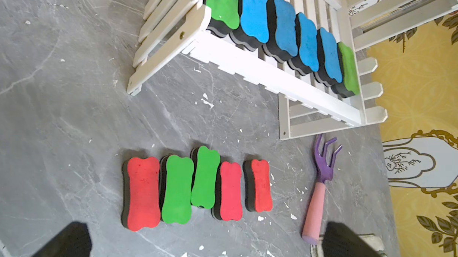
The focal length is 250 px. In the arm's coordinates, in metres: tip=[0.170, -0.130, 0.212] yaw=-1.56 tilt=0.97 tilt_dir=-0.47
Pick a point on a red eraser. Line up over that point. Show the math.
Red eraser: at (142, 211)
Going straight down, the gripper lands at: (88, 209)
Error right in the image ~ 0.052 m
Error up in the image ~ -0.003 m
Image right, in the arm's axes = (cos(yaw), sin(yaw)) = (cos(-1.56), sin(-1.56)) = (0.011, -1.000)
Image up, in the arm's axes = (-sin(yaw), cos(yaw)) = (1.000, 0.011)
Move = error right * image right + error up * image up = 0.052 * (0.011, -1.000) + (-0.003) * (1.000, 0.011) = (-0.002, -0.052) m
Target = tip + move = (0.170, -0.130) + (-0.002, -0.052) = (0.168, -0.182) m
Length of the move = sqrt((-0.002)**2 + (-0.052)**2) = 0.052 m
Lined up before moving (within 0.02 m)? 0.052 >= 0.02, so no
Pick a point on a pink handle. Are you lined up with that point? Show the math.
Pink handle: at (314, 217)
Going straight down, the gripper lands at: (88, 209)
Error right in the image ~ 0.362 m
Error up in the image ~ -0.023 m
Image right, in the arm's axes = (cos(yaw), sin(yaw)) = (cos(-1.56), sin(-1.56)) = (0.011, -1.000)
Image up, in the arm's axes = (-sin(yaw), cos(yaw)) = (1.000, 0.011)
Move = error right * image right + error up * image up = 0.362 * (0.011, -1.000) + (-0.023) * (1.000, 0.011) = (-0.019, -0.362) m
Target = tip + move = (0.170, -0.130) + (-0.019, -0.362) = (0.151, -0.492) m
Length of the move = sqrt((-0.019)**2 + (-0.362)**2) = 0.362 m
Lined up (within 0.02 m)? 0.362 >= 0.02, so no
